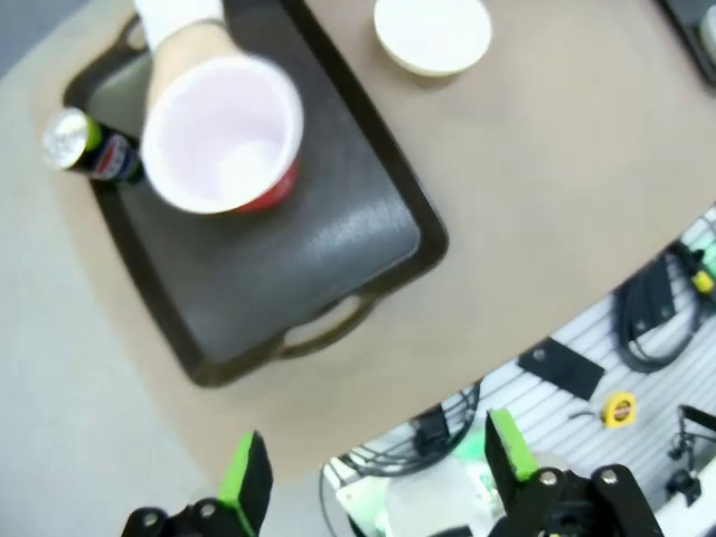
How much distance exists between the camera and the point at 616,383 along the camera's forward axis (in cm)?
57.0

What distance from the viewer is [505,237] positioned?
1.324ft

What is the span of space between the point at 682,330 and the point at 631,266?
34.8 cm

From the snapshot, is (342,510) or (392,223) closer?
(392,223)

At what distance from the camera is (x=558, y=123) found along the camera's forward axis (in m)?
0.39

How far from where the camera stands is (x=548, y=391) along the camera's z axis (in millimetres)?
567

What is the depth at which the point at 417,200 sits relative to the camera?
36.6 cm

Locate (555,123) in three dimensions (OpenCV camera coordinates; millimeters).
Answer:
(228, -170, 387)

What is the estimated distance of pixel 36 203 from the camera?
0.35 metres

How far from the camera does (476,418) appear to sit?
573 millimetres

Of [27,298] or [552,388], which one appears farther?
[552,388]

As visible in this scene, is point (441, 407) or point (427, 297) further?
point (441, 407)

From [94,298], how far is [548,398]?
25.24 inches

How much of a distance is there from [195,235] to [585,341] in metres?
0.58

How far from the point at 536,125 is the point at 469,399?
385 mm

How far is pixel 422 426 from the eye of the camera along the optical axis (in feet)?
1.74

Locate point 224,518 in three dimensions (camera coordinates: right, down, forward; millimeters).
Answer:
(-35, 68, 96)

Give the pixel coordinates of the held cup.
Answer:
[225, 134]
